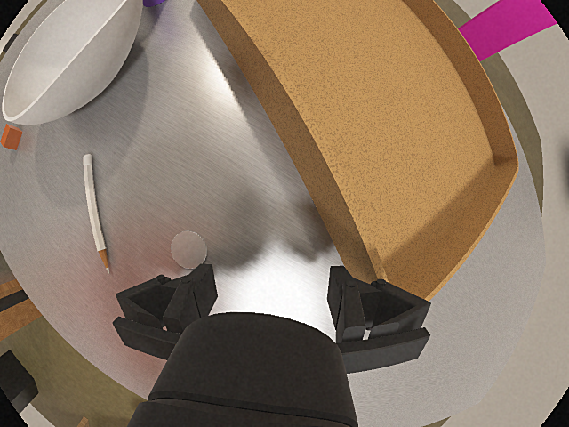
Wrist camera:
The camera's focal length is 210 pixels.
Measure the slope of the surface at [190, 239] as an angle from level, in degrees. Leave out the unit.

0

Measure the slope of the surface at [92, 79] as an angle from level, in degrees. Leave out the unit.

69

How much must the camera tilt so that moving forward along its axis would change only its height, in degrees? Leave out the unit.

10

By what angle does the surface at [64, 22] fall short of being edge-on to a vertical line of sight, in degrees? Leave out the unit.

16

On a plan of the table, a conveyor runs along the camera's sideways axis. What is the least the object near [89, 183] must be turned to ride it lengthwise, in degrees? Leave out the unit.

76

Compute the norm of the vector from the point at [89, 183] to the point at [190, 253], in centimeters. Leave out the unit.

9.9

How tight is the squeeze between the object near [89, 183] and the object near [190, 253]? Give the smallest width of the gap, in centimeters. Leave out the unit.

5.7

